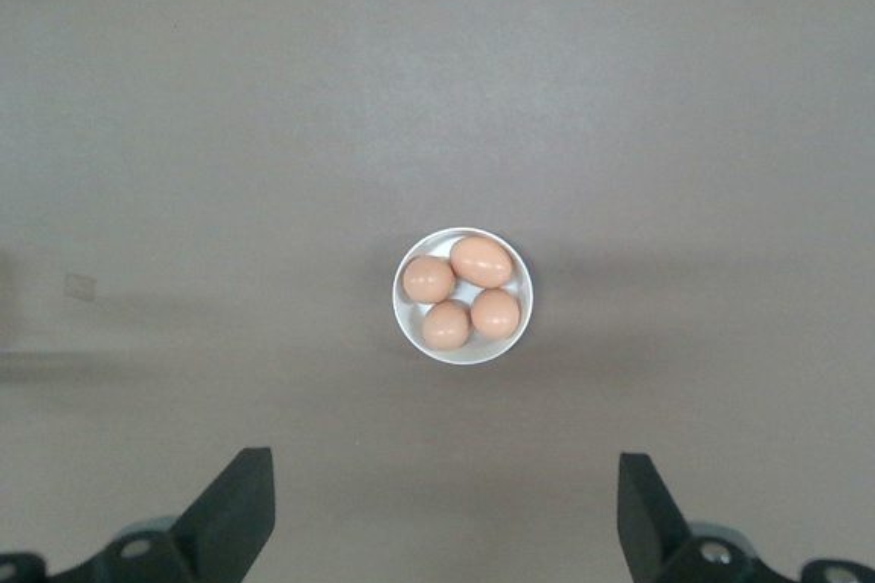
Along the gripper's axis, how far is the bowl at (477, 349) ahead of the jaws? around 34.4 centimeters
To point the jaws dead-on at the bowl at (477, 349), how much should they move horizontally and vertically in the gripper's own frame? right: 0.3 centimeters, down: 6.5 centimeters
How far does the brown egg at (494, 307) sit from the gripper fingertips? around 33.8 centimeters
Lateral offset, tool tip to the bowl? right: 0.3 centimeters
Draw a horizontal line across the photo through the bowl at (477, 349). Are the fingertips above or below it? below
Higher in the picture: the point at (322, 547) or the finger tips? the finger tips
